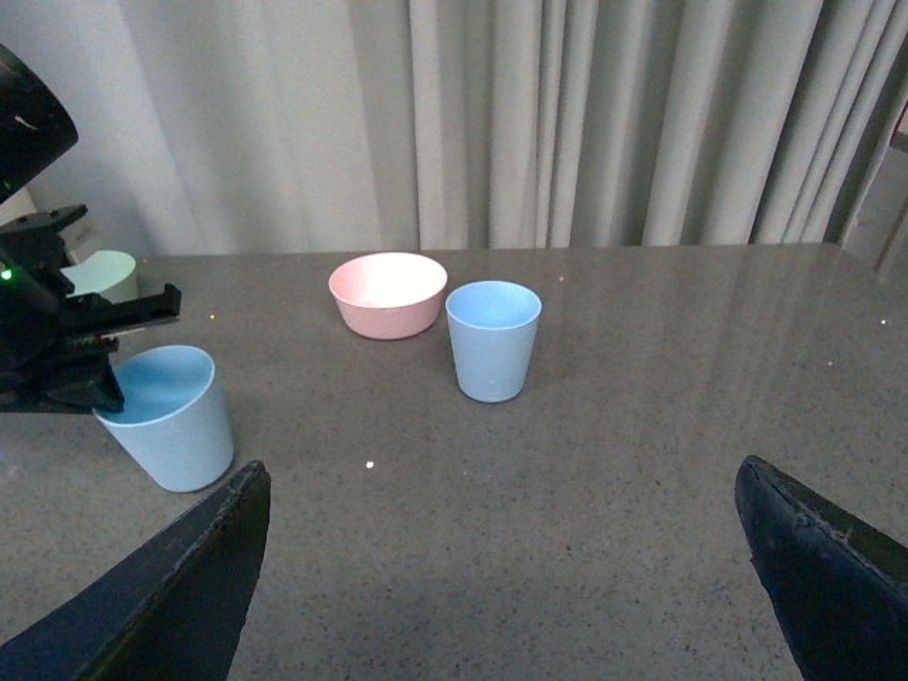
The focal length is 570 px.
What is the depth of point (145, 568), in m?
0.07
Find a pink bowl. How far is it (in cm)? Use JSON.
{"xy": [386, 294], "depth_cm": 62.5}
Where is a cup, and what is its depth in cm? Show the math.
Pixel: (493, 315)
Edge pixels: (493, 281), (493, 402)
Size in the image = 402 − 281 = 121 px
Physical size ≈ 10.4 cm
Distance from the camera = focal length × physical size / size in the image = 570 × 10.4 / 121 = 49.0 cm
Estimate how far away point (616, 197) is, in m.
0.71
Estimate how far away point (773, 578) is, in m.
0.09
